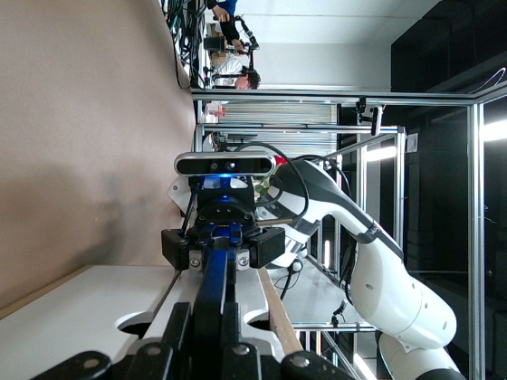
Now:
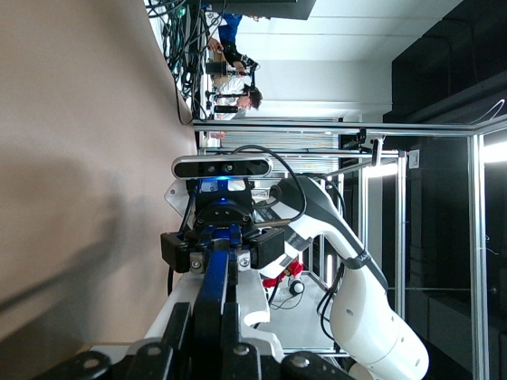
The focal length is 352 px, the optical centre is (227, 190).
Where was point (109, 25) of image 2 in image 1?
out of view
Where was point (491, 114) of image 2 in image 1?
[491, 82]
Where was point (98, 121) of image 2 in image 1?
[96, 42]
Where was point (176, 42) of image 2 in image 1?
out of view
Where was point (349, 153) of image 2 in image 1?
[347, 129]
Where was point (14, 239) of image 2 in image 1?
[10, 120]
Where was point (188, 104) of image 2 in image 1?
[187, 71]
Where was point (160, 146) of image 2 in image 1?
[159, 100]
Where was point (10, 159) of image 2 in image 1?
[5, 36]
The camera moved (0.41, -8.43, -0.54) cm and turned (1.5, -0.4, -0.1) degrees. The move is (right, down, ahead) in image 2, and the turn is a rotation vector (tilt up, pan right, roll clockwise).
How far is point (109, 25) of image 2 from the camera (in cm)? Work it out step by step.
In image 1: out of view, so can't triangulate
Depth ≈ 47.1 cm
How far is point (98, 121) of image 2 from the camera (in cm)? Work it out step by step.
In image 1: (96, 42)
Lens distortion: small
Without the rotation = (96, 42) rotated by (-1.5, 0.4, 0.1) degrees = (100, 53)
Shift in y = 53 − 121 = -68 px
Pixels from centre = 53 − 190 = -137 px
Depth = (focal length × move down − pixels from centre × move ahead) ÷ shift = (352 × (-8.43) − (-137) × (-0.54)) ÷ (-68) = (-2967.36 − 73.98) ÷ (-68) = -3041.34 ÷ (-68) = 44.7 cm
